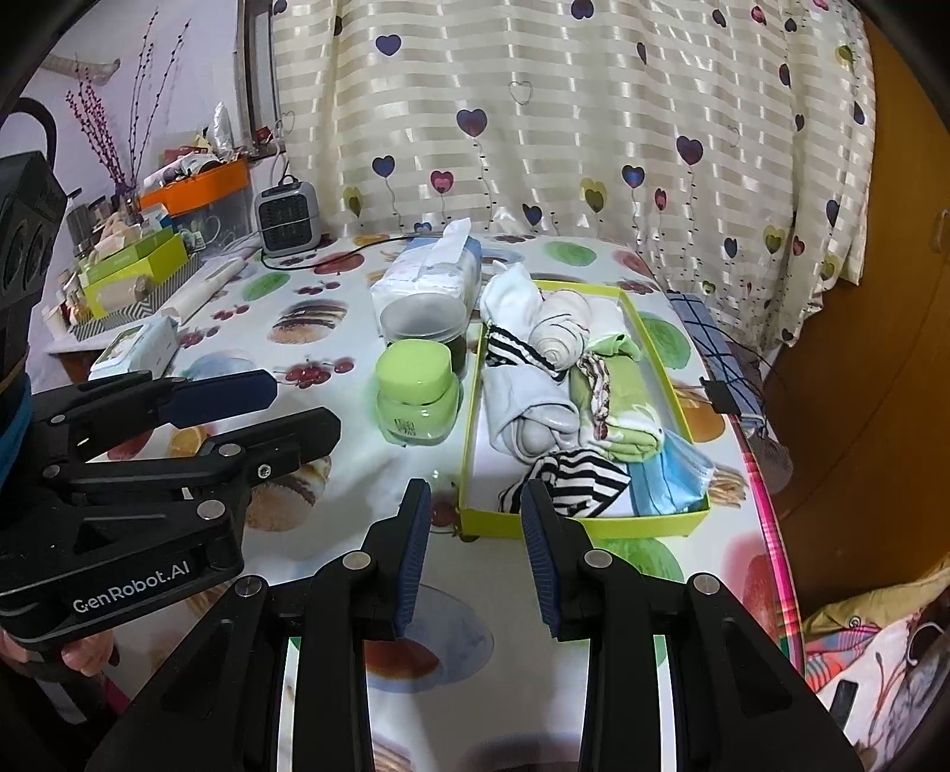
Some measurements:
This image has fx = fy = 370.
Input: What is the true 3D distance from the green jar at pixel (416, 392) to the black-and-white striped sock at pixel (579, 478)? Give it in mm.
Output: 110 millimetres.
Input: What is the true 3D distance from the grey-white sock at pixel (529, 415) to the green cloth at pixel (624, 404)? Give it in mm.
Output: 63 millimetres.
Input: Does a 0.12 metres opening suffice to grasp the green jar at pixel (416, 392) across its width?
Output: Yes.
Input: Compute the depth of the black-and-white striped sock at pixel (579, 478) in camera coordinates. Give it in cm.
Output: 19.5 centimetres.
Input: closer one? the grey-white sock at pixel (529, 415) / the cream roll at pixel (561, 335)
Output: The grey-white sock.
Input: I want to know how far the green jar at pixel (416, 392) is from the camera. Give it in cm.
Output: 22.5 centimetres.
